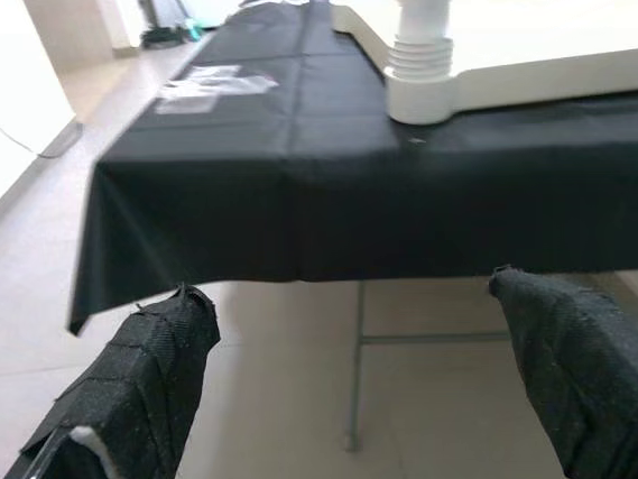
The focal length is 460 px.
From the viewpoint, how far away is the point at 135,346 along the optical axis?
2.96 inches

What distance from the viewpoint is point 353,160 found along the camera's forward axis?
0.341 meters

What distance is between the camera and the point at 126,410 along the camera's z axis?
6.5 centimetres

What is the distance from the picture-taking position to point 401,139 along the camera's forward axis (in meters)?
0.354

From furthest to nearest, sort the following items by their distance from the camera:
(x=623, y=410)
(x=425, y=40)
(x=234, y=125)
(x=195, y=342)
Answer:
(x=234, y=125) → (x=425, y=40) → (x=195, y=342) → (x=623, y=410)

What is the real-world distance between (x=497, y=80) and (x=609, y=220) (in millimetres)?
135

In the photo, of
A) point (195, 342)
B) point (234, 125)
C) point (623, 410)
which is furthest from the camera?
point (234, 125)

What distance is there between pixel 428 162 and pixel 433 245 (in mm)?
64

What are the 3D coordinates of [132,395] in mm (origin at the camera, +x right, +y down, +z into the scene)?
(-27, 23, 67)

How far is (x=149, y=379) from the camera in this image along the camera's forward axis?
7.1 centimetres

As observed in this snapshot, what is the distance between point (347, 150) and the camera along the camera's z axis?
34.7 centimetres

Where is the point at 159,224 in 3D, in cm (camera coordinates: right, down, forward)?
(-12.6, -1.1, 36.8)

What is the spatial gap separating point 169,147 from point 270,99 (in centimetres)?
12.4

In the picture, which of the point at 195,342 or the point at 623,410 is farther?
the point at 195,342

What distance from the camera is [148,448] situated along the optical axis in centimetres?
7.1

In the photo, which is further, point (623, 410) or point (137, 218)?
point (137, 218)

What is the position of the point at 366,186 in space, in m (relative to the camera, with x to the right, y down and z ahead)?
(0.035, -0.038, 0.338)

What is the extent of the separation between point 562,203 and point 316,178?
178mm

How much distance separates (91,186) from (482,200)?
29.5 centimetres

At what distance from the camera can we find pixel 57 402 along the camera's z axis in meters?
0.066

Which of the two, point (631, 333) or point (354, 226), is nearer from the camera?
point (631, 333)

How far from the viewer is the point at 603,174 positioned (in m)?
0.315

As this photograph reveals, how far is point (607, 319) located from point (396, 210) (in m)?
0.273
